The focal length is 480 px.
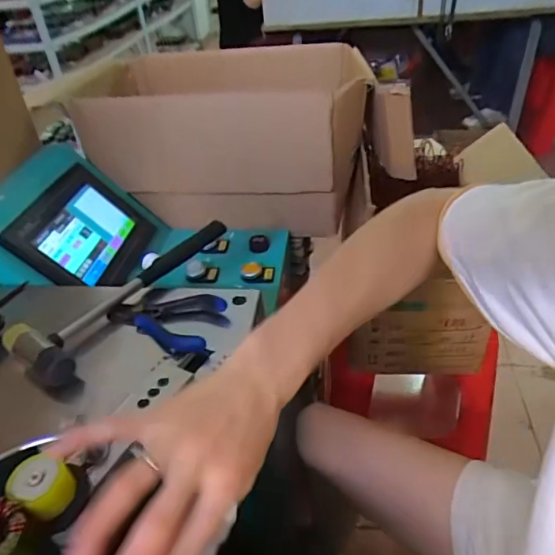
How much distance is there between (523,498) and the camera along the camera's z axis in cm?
54.1

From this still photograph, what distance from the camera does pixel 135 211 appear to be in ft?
2.337

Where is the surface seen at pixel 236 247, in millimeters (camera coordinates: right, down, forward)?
(-60, -45, 708)

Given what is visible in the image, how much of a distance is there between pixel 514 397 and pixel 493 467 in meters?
0.775

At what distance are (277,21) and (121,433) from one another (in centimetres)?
182.8

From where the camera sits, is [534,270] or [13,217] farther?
[13,217]

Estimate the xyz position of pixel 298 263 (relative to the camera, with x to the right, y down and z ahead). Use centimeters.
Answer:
(3.5, -2.3, 78.7)

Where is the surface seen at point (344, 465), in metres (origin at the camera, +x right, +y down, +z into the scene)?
(0.086, 0.244, 0.618)

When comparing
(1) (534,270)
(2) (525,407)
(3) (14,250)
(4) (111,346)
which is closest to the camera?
(1) (534,270)

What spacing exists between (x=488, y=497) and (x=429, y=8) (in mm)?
1779

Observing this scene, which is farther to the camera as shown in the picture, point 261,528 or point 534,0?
point 534,0

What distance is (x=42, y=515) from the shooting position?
29.7cm

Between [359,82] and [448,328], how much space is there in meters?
0.382

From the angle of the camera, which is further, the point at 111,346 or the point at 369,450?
the point at 369,450

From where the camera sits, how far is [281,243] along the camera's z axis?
69.6cm

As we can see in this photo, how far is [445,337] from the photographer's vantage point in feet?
2.403

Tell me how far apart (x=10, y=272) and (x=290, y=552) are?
72.4cm

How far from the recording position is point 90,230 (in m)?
0.638

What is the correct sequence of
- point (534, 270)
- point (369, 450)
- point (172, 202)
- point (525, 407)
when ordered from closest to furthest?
point (534, 270) → point (369, 450) → point (172, 202) → point (525, 407)

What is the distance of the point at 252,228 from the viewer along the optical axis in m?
0.755

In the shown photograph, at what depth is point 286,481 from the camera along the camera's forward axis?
98.1 centimetres

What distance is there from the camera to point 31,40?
2.279 meters

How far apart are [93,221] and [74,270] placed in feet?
0.306
